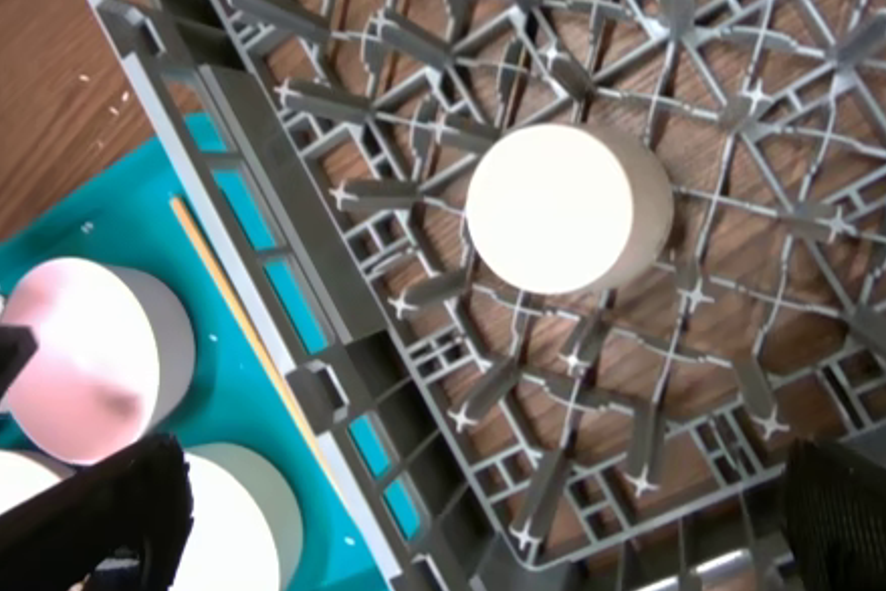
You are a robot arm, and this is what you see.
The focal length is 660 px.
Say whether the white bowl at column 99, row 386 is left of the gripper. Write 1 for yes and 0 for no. 1
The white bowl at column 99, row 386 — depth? It's roughly 38 centimeters from the lens.
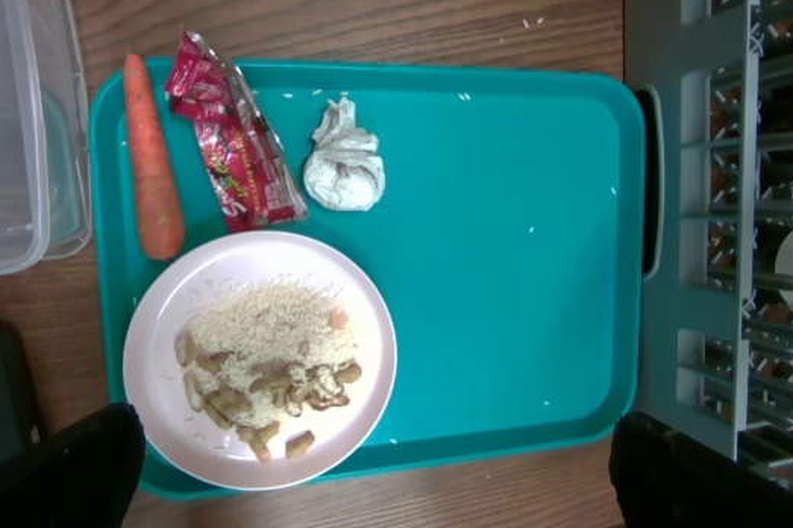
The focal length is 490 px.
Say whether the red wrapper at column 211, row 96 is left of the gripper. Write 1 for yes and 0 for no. 1
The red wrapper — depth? It's roughly 30 centimeters from the lens.
